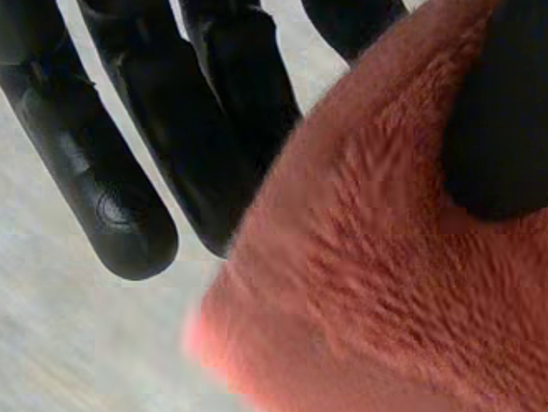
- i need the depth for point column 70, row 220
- ~0.556 m
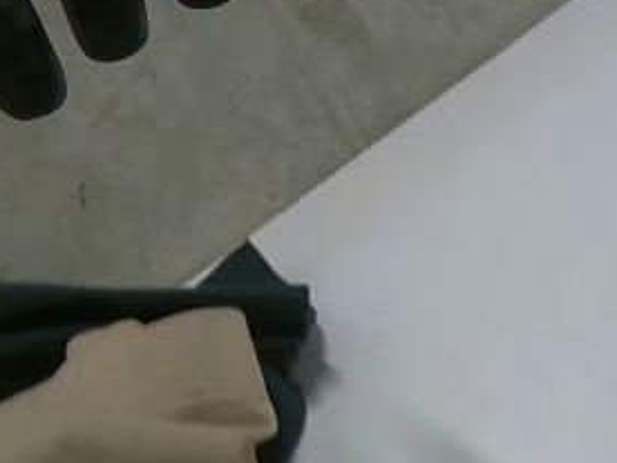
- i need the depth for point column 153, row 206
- ~0.699 m
